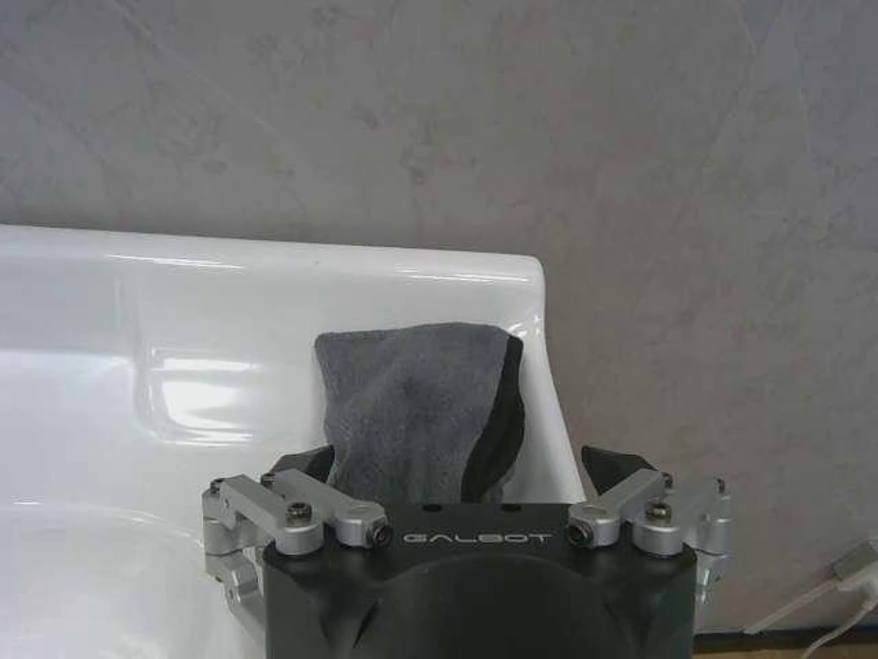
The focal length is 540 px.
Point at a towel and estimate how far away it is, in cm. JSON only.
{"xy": [419, 408], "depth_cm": 21.9}
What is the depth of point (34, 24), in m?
0.215
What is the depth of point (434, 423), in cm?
21.2
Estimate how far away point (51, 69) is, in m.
0.226
